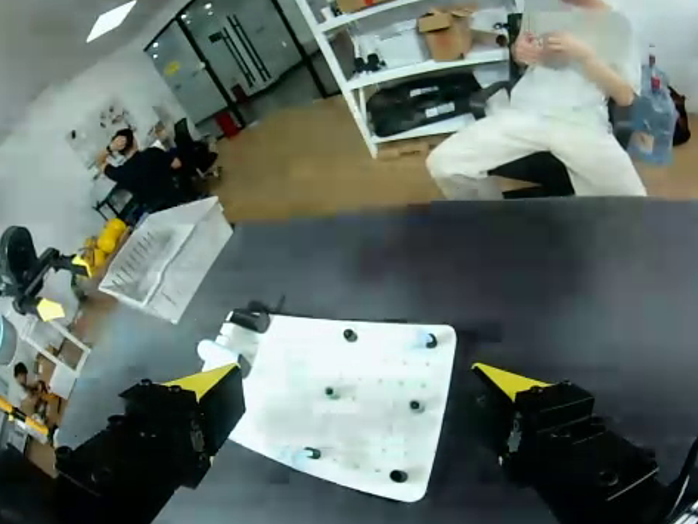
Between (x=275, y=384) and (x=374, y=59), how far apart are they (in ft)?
6.11

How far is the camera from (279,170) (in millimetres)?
2624

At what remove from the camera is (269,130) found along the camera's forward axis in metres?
3.67

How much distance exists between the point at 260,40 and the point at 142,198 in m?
2.56

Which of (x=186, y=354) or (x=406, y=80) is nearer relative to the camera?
(x=186, y=354)

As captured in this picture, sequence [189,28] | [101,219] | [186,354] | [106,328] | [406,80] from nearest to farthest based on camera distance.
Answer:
[186,354] < [106,328] < [406,80] < [101,219] < [189,28]

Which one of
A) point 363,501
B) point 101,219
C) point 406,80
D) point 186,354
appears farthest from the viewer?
point 101,219

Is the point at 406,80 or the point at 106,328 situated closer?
the point at 106,328

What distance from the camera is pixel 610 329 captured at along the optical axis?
7.76 inches

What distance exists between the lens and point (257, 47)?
3.27m

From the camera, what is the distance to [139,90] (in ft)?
11.23

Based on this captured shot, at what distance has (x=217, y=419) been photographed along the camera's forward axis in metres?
0.08

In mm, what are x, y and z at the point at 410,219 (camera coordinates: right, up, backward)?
(80, 55, -397)

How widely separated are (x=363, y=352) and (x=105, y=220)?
12.975 ft

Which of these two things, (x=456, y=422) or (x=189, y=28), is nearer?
(x=456, y=422)

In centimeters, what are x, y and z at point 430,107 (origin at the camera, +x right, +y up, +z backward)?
(48.7, 95.4, -170.5)

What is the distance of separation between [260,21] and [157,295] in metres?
4.06

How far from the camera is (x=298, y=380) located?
299mm

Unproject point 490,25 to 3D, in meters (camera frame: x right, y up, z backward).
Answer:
(0.806, 1.394, -1.300)

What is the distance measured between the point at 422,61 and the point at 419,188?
73.9 cm

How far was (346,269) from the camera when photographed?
386 mm

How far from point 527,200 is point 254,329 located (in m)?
0.37

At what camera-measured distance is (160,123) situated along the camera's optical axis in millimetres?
3833
